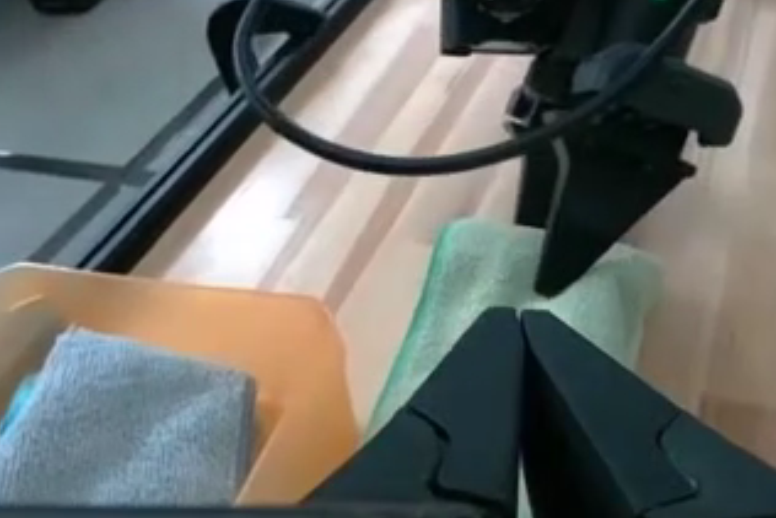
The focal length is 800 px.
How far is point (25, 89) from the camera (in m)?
2.71
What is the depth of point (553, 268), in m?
0.32
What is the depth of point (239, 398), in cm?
31.8
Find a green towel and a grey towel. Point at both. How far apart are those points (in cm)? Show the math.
Green towel: pixel (487, 254), depth ≈ 33.9 cm
Grey towel: pixel (126, 435), depth ≈ 29.8 cm
Gap across the image ≈ 15.3 cm
Depth gap = 33.9 - 29.8 = 4.1 cm
Total distance = √(gap across the image² + depth gap²) = √(15.3² + 4.1²) = 15.8 cm
